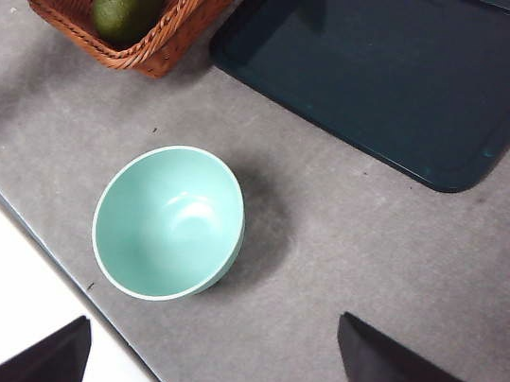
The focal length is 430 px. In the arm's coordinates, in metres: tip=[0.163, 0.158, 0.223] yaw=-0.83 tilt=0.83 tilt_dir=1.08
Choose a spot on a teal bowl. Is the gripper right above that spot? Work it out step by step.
Teal bowl: pixel (168, 222)
Where the gripper would land: (312, 376)
Error right in the picture ≈ -0.110 m
Error up in the picture ≈ 0.125 m
Picture right, in the arm's axes = (cos(yaw), sin(yaw)) = (cos(-0.83), sin(-0.83)) = (0.675, -0.738)
Picture up, in the arm's axes = (-sin(yaw), cos(yaw)) = (0.738, 0.675)
Move = error right × picture right + error up × picture up = -0.110 × (0.675, -0.738) + 0.125 × (0.738, 0.675) = (0.018, 0.166) m
Goal = tip + move = (0.163, 0.158) + (0.018, 0.166) = (0.181, 0.324) m
Length of the move = √(0.018² + 0.166²) = 0.167 m
Lined up (within 0.02 m)? 0.167 ≥ 0.02, so no
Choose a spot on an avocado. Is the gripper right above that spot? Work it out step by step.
Avocado: pixel (123, 14)
Where the gripper would land: (312, 376)
Error right in the picture ≈ -0.143 m
Error up in the picture ≈ 0.326 m
Picture right, in the arm's axes = (cos(yaw), sin(yaw)) = (cos(-0.83), sin(-0.83)) = (0.675, -0.738)
Picture up, in the arm's axes = (-sin(yaw), cos(yaw)) = (0.738, 0.675)
Move = error right × picture right + error up × picture up = -0.143 × (0.675, -0.738) + 0.326 × (0.738, 0.675) = (0.144, 0.326) m
Goal = tip + move = (0.163, 0.158) + (0.144, 0.326) = (0.307, 0.484) m
Length of the move = √(0.144² + 0.326²) = 0.356 m
Lined up (within 0.02 m)? 0.356 ≥ 0.02, so no
